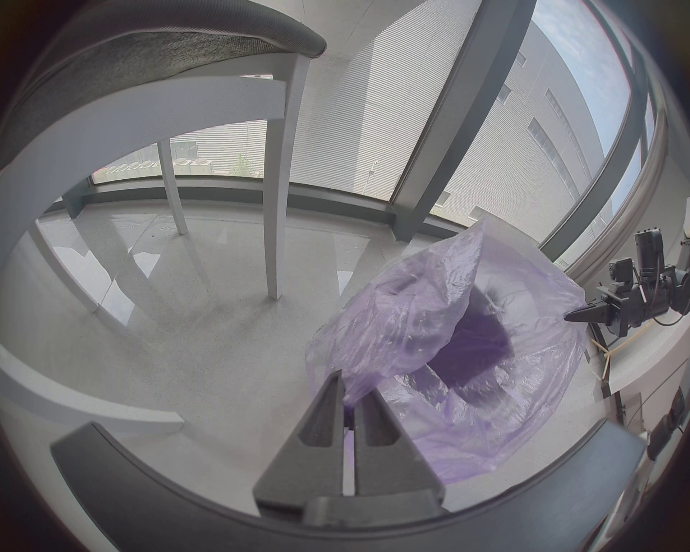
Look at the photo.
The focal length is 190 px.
Which is the more distant of pixel (250,314) and pixel (351,221)? Tell me briefly.
Answer:
It's pixel (351,221).
Need the closer of pixel (405,238) and pixel (345,115) to the camera. Tell me briefly.
Answer:
It's pixel (345,115).
Camera-wise, pixel (251,123) or pixel (293,390), which is closer? Tell me briefly.
Answer:
That would be pixel (293,390).
Could you estimate how far pixel (268,432) is from the camera? Use millimetres. A rough figure will do. Tell me briefly.
Answer:
That's 244 mm.
Estimate the true distance between pixel (268,432) and pixel (251,123). Use millimetres. A rough figure will do. Tell me briefly.
Answer:
Around 786 mm, point to point.
